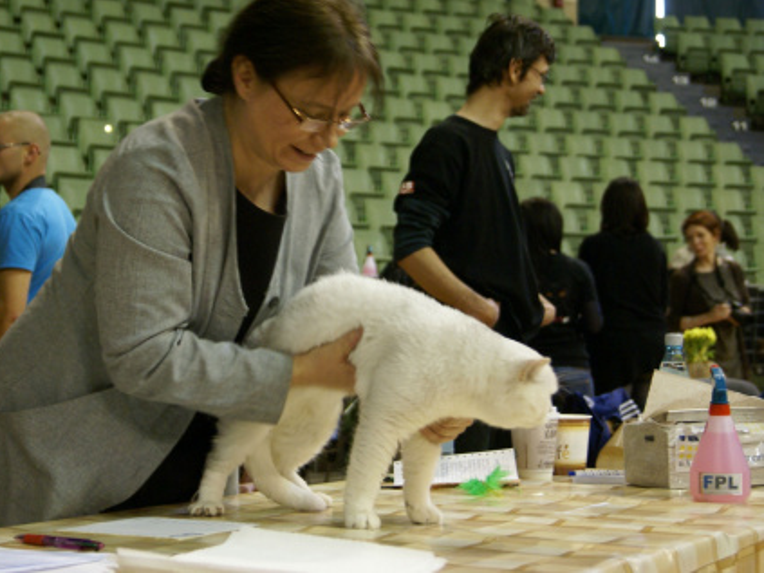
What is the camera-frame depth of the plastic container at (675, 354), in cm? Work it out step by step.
Edges: (674, 332), (674, 373)
Physical span parallel to the image plane: about 8.2 cm
Apparent span = 373 - 332 = 41 px
Focal length: about 1030 px
Depth = focal length * physical span / apparent span = 1030 * 8.2 / 41 = 206.0 cm
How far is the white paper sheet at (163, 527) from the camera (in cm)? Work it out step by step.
Edges: (59, 530), (245, 524)
Physical span parallel to the image plane: about 20.5 cm
Apparent span = sqrt((245 - 59)^2 + (530 - 524)^2) = 186 px
Depth = focal length * physical span / apparent span = 1030 * 20.5 / 186 = 113.5 cm
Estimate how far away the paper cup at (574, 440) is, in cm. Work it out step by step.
Edges: (571, 414), (567, 474)
Physical span parallel to the image plane: about 10.6 cm
Apparent span = sqrt((571 - 567)^2 + (474 - 414)^2) = 60 px
Depth = focal length * physical span / apparent span = 1030 * 10.6 / 60 = 182.0 cm
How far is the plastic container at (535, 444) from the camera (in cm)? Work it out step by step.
Edges: (552, 407), (546, 481)
Physical span parallel to the image plane: about 12.2 cm
Apparent span = sqrt((552 - 546)^2 + (481 - 407)^2) = 74 px
Depth = focal length * physical span / apparent span = 1030 * 12.2 / 74 = 169.8 cm
